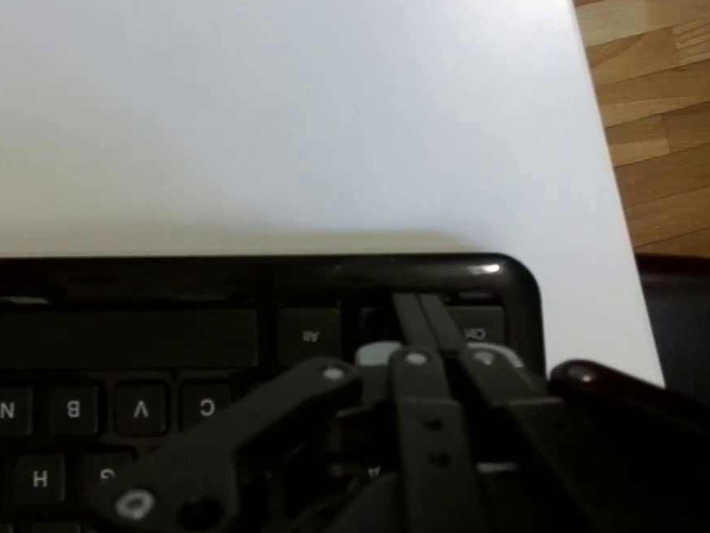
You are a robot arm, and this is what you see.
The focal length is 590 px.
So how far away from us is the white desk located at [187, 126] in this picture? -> Depth: 18.5 centimeters.
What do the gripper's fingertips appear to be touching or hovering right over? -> the keyboard
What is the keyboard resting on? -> a white table
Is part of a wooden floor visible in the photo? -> Yes, wooden flooring is visible in the top right corner.
